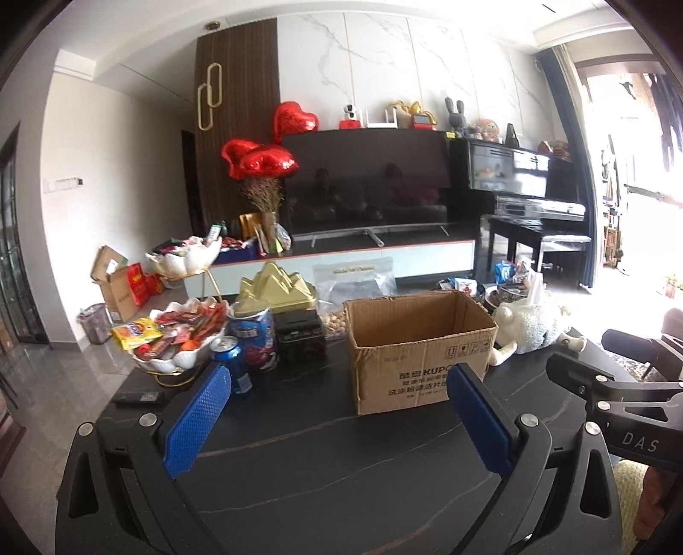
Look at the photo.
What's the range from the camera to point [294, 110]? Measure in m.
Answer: Approximately 1.41 m
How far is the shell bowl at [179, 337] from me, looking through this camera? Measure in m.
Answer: Approximately 0.48 m
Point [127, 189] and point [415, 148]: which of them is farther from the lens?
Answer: Point [127, 189]
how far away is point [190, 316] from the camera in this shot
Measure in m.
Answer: Approximately 0.56 m
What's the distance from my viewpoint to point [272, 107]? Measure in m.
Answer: Approximately 1.49 m
